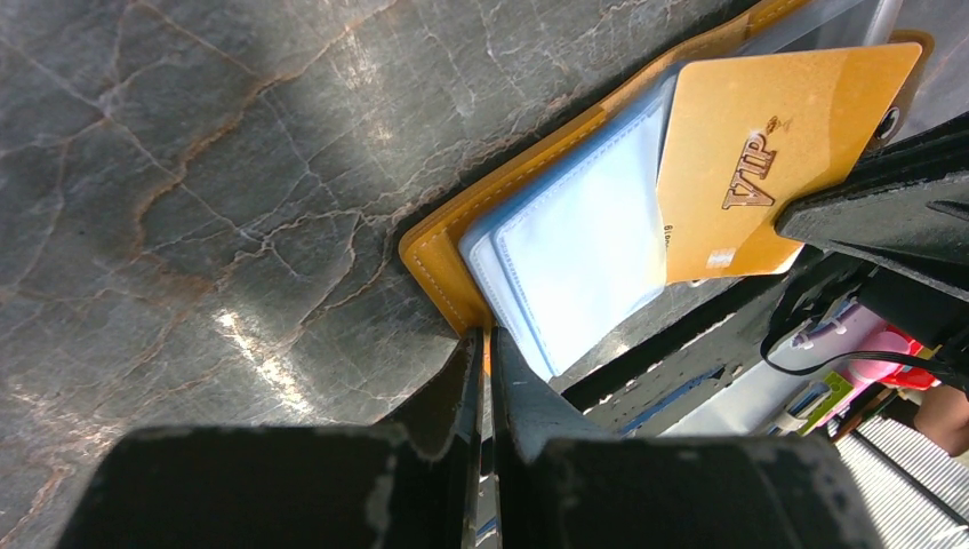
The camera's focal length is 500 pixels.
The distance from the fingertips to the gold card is 0.10 meters.
